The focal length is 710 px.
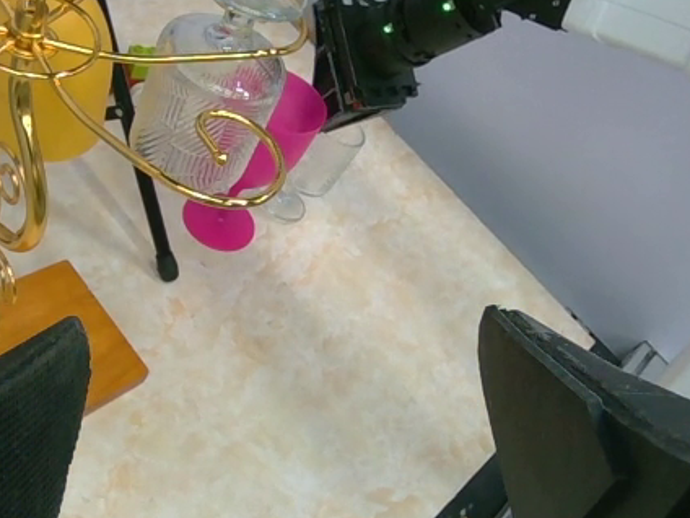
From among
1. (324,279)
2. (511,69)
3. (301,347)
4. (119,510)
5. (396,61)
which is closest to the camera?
(119,510)

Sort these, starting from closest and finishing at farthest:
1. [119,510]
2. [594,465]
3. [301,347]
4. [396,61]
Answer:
[594,465] < [119,510] < [396,61] < [301,347]

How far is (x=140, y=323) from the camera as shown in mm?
587

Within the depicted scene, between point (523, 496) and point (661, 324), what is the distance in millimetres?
829

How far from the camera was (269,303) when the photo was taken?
665 mm

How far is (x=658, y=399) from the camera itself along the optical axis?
0.100 meters

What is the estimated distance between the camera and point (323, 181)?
739mm

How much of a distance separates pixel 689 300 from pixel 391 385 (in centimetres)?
40.0

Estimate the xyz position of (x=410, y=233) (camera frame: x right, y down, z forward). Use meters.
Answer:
(0.074, -0.030, 0.822)

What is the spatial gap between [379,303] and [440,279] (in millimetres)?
100

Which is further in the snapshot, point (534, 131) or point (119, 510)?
point (534, 131)

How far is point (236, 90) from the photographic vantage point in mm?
341

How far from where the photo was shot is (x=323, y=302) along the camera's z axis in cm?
69.7

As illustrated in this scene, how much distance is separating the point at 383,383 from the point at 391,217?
22.4cm

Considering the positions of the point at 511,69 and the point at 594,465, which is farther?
the point at 511,69

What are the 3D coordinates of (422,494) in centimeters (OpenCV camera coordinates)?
(6.5, 20.3, 62.0)

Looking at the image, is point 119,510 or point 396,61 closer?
point 119,510

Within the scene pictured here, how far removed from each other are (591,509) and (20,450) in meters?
0.083

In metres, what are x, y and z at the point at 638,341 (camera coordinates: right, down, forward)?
(0.362, 0.101, 0.902)

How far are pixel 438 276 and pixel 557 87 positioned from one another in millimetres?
272

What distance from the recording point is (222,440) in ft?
1.841

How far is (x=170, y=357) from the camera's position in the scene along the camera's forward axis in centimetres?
58.3

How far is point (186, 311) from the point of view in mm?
616
